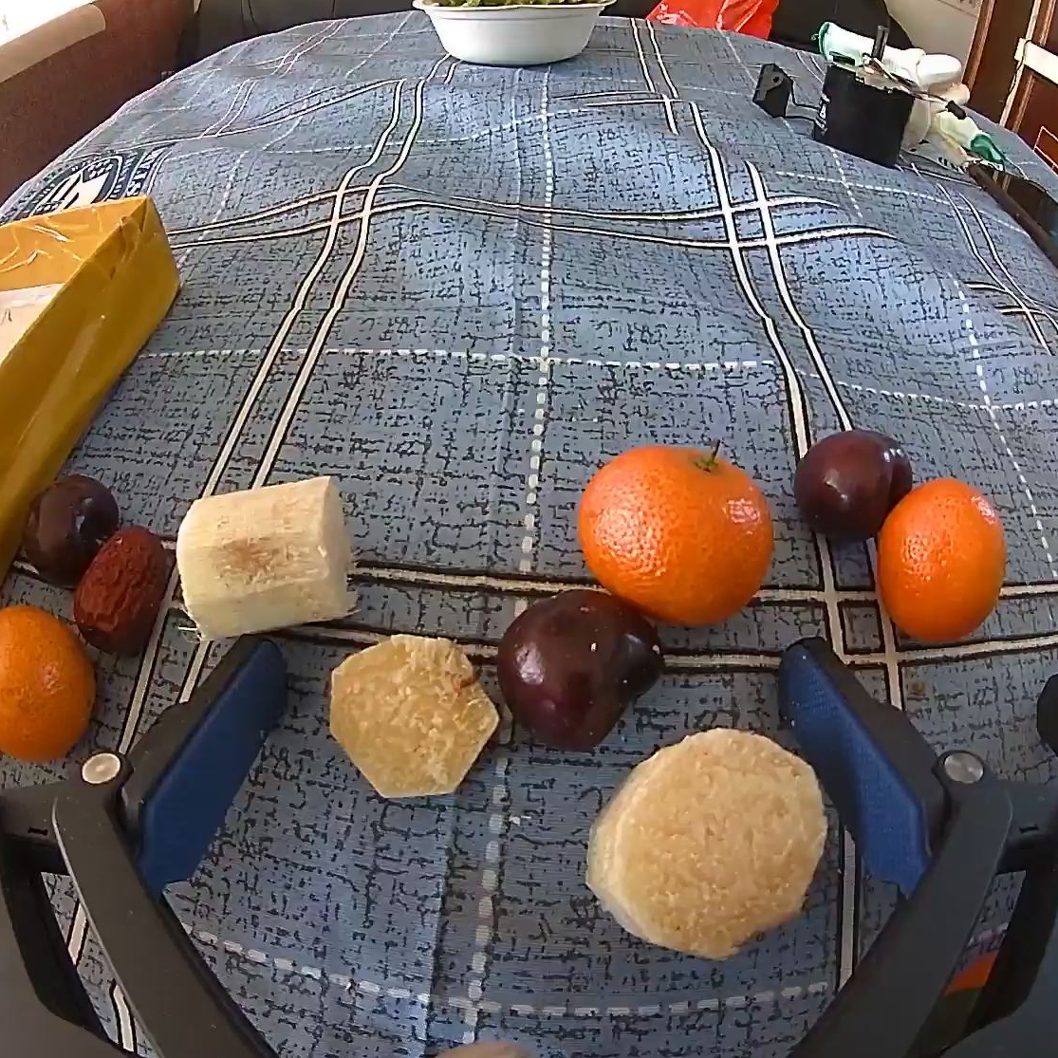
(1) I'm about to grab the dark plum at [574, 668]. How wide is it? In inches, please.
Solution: My estimate is 1.1 inches.
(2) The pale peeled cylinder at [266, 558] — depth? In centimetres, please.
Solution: 9.5 centimetres or so.
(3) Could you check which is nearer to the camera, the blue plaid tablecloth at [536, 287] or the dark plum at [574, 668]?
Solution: The dark plum is nearer the lens.
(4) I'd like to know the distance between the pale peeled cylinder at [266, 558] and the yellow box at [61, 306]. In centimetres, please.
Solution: Estimated: 12.0 centimetres.
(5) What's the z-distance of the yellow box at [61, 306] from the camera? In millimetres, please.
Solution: About 128 millimetres from the camera.
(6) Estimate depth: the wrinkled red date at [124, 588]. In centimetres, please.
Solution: Somewhere near 10.3 centimetres.
